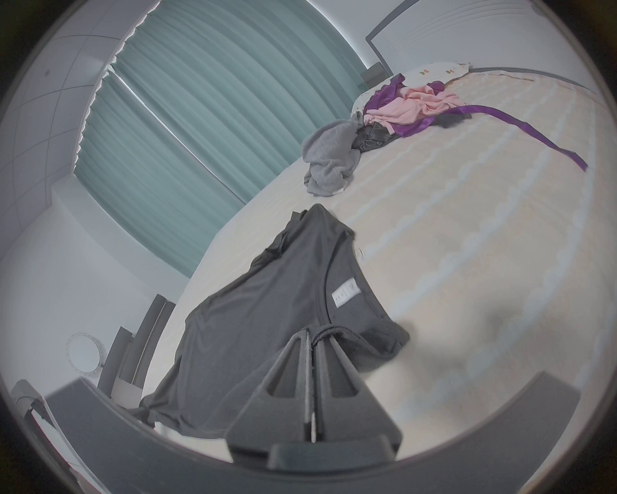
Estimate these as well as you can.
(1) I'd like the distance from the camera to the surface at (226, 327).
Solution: 29 cm.
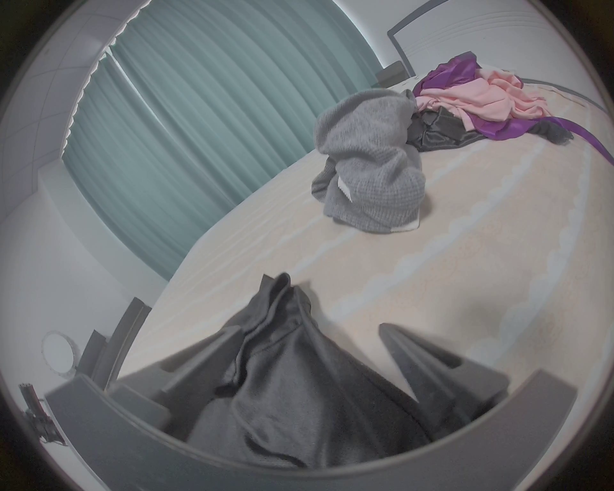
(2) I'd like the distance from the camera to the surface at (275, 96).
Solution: 94 cm.
